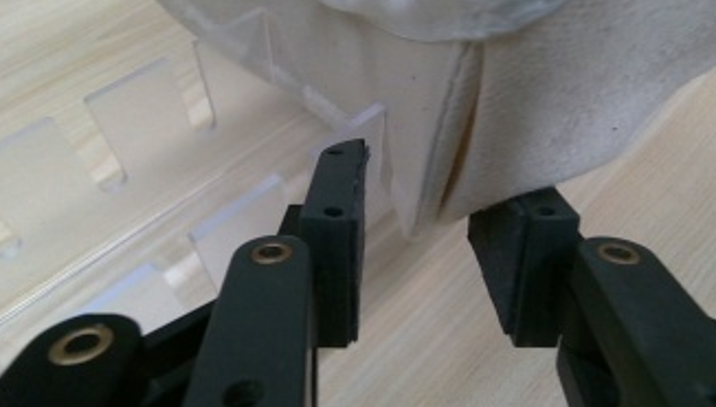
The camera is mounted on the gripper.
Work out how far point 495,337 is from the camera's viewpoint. Depth: 7.0 inches.
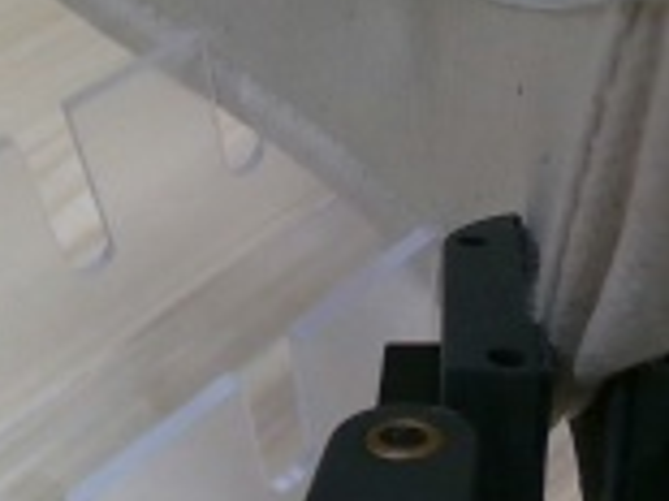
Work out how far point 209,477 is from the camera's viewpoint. Depth: 5.5 inches.
